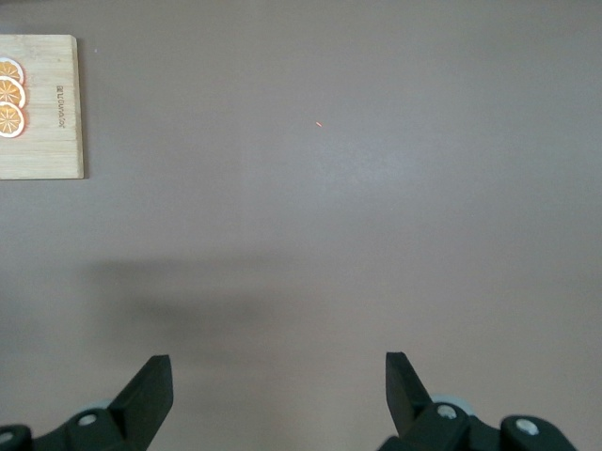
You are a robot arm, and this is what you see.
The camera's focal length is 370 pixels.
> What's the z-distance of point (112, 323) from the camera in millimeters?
651 millimetres
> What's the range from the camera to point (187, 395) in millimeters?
662 millimetres
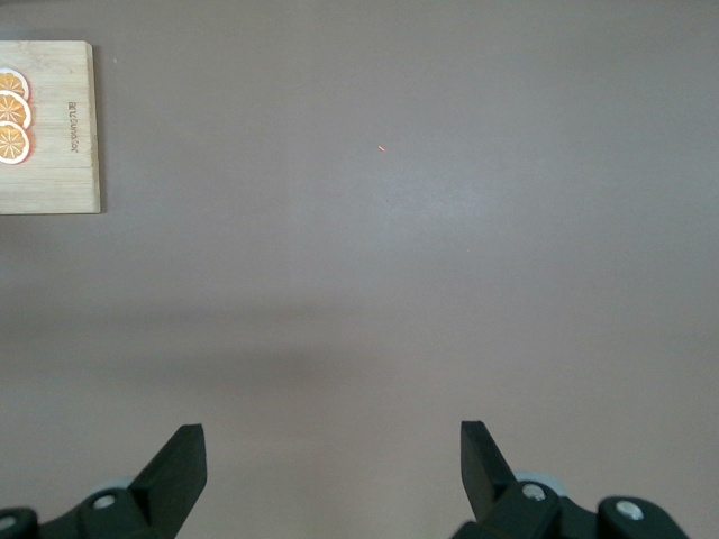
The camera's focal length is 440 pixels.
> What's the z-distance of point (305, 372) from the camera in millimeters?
651 millimetres
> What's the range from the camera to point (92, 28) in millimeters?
611 millimetres
